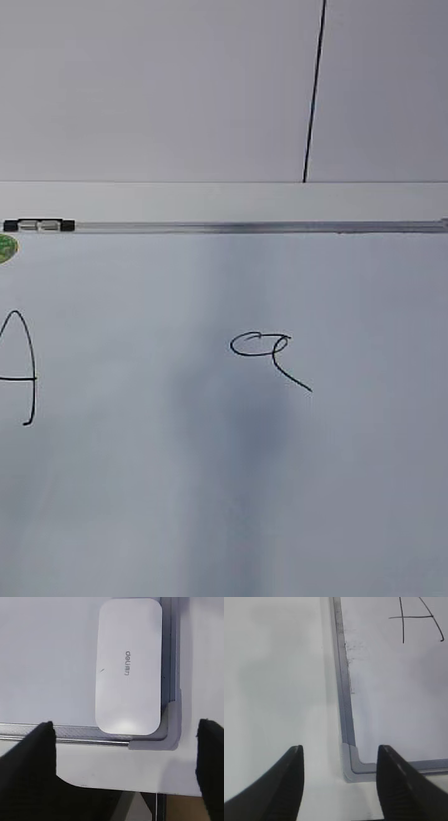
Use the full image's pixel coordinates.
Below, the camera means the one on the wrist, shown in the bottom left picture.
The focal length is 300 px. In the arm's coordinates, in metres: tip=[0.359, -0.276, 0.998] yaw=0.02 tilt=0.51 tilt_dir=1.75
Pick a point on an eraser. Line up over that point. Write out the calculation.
Eraser: pixel (129, 664)
Going straight down, the gripper lands at: (137, 717)
Offset right in the picture: about -0.007 m
Offset up in the picture: about 0.051 m
Picture right, in the arm's axes = (cos(yaw), sin(yaw)) = (cos(0.02), sin(0.02)) = (1.000, 0.020)
Picture up, in the arm's axes = (-sin(yaw), cos(yaw)) = (-0.020, 1.000)
Move = offset right * picture right + offset up * picture up = -0.007 * (1.000, 0.020) + 0.051 * (-0.020, 1.000) = (-0.008, 0.051) m
New position = tip + move = (0.359, -0.276) + (-0.008, 0.051) = (0.351, -0.225) m
Distance to move = sqrt((-0.008)^2 + 0.051^2) = 0.052 m
Lined up to begin with (within 0.02 m)? 0.052 >= 0.02, so no
